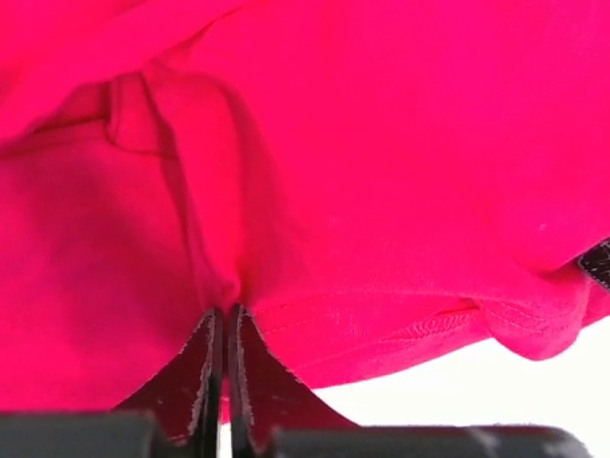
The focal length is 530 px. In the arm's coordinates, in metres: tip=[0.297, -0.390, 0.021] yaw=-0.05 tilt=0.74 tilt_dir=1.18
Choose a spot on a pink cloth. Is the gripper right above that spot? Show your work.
Pink cloth: pixel (74, 142)
Spot straight below the gripper: (225, 322)
Offset right in the image ≈ -0.039 m
Offset up in the image ≈ 0.050 m
Image right, in the arm's axes = (cos(yaw), sin(yaw)) = (cos(-0.05), sin(-0.05)) = (0.999, -0.050)
Image up, in the arm's axes = (-sin(yaw), cos(yaw)) = (0.050, 0.999)
Move = offset right * image right + offset up * image up = -0.039 * (0.999, -0.050) + 0.050 * (0.050, 0.999) = (-0.036, 0.052) m
Goal = tip + move = (0.297, -0.390) + (-0.036, 0.052) = (0.261, -0.338) m
Length of the move = sqrt((-0.036)^2 + 0.052^2) = 0.063 m
Lined up (within 0.02 m)? 0.063 >= 0.02, so no
